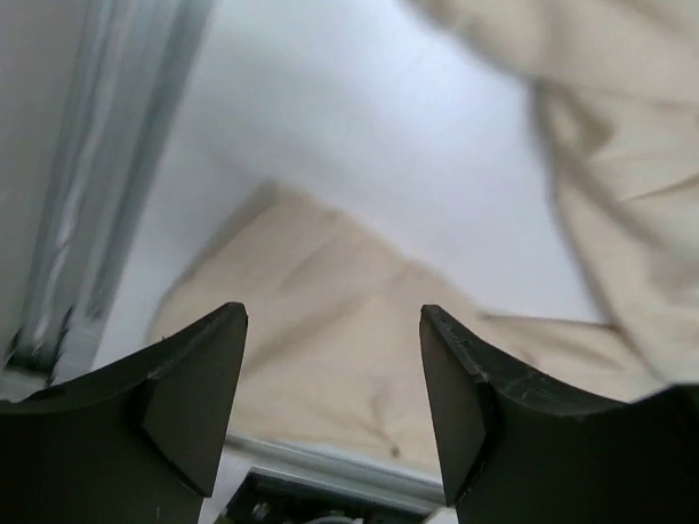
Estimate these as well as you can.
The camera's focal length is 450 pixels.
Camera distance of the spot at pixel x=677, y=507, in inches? 1.5
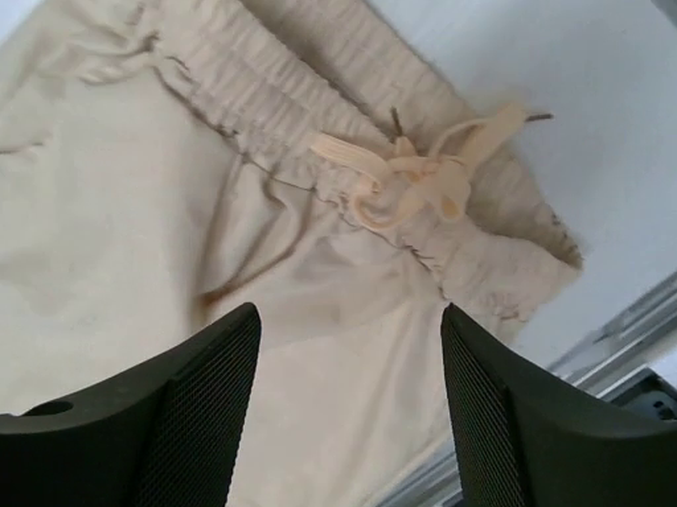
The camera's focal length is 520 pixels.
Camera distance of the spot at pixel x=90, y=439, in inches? 2.5
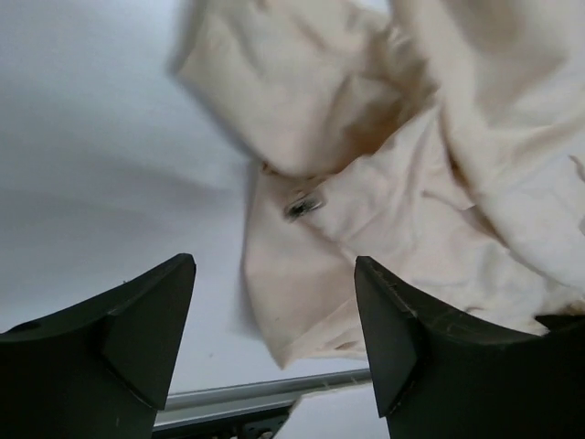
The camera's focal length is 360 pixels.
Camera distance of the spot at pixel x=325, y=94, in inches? 7.6
